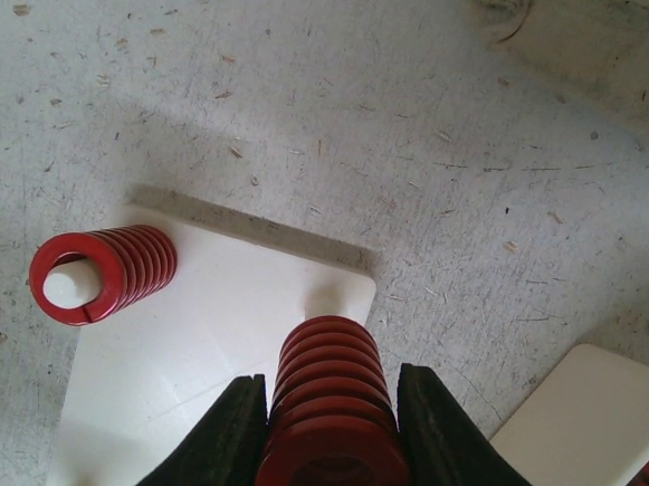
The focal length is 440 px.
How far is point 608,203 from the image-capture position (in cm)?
19.8

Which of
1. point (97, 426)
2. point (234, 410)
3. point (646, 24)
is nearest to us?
point (234, 410)

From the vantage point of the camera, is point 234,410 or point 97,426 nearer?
point 234,410

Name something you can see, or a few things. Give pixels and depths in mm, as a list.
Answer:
- large red spring [330, 407]: 81 mm

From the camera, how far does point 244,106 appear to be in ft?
0.622

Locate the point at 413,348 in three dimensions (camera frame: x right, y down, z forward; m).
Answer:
(0.042, 0.049, 0.204)

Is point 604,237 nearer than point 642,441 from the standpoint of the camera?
No

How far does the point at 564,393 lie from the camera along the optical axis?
0.187 metres

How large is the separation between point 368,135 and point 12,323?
0.602 feet

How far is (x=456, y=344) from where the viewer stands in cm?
20.4

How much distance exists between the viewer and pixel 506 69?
0.625 feet

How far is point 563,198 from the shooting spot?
0.197m

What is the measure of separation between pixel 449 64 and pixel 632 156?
0.308 ft

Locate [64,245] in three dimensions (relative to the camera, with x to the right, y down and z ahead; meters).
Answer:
(-0.079, 0.001, 0.130)

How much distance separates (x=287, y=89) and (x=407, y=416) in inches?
5.90

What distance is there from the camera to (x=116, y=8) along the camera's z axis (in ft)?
0.601

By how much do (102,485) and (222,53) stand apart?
0.665 feet

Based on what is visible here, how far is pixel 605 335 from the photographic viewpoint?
0.205m
